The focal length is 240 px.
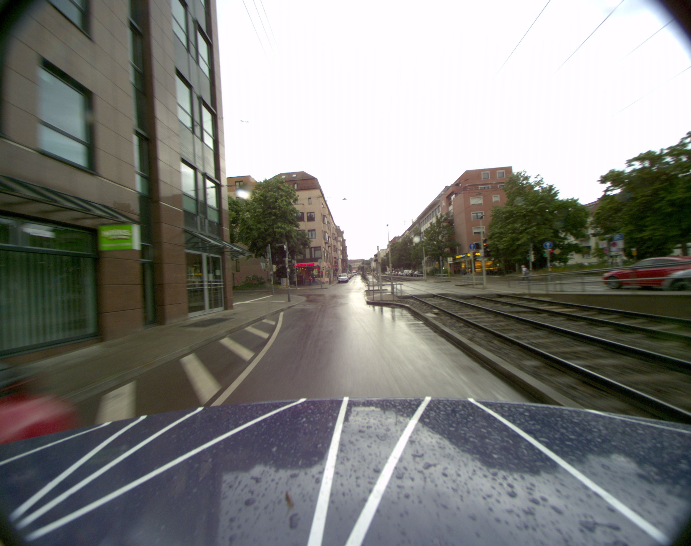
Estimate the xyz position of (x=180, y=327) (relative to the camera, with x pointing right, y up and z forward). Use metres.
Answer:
(-5.39, -1.67, 7.85)

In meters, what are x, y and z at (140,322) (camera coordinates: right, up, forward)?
(-5.79, -1.30, 6.82)

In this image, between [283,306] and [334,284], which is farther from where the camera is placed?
[334,284]

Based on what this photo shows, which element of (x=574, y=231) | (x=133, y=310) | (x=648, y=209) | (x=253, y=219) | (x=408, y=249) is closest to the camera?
(x=133, y=310)

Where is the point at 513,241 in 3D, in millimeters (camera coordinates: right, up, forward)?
(22935, 4773, 33466)

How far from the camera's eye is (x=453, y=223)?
169ft

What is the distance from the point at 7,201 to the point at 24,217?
48.1 inches

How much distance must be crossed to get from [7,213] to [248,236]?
29.5 meters

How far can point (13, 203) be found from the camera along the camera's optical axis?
3.74m

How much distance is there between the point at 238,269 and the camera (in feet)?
140

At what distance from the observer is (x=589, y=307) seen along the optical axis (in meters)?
9.21

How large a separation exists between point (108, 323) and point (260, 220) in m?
28.0

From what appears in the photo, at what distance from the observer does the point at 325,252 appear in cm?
4702

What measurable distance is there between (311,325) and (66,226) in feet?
20.8

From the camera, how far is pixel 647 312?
7.34m

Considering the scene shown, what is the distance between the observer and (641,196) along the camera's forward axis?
18949mm

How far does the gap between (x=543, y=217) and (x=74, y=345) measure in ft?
137

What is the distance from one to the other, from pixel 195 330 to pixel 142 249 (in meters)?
2.84

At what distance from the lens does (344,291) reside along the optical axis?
81.7 feet

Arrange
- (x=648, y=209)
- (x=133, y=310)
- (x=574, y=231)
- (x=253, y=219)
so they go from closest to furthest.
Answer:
(x=133, y=310)
(x=648, y=209)
(x=253, y=219)
(x=574, y=231)

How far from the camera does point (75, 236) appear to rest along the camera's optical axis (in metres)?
5.40

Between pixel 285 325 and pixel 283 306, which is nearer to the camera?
pixel 285 325

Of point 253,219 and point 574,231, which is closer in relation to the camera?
point 253,219
